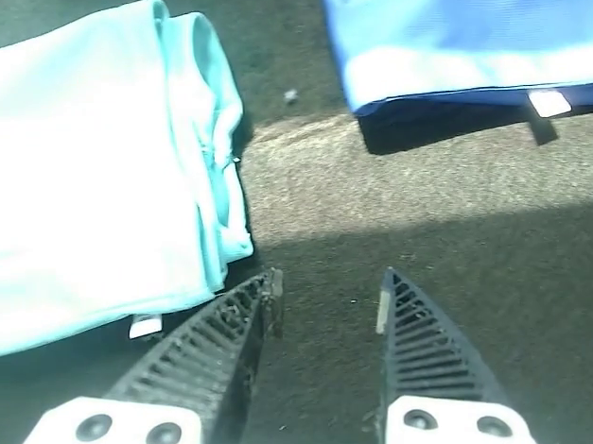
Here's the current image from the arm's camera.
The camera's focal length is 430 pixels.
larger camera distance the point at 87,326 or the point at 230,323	the point at 87,326
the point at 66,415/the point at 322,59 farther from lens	the point at 322,59
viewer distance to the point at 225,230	23.3 centimeters
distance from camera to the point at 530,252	23.3 centimeters
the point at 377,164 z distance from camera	23.7 centimeters
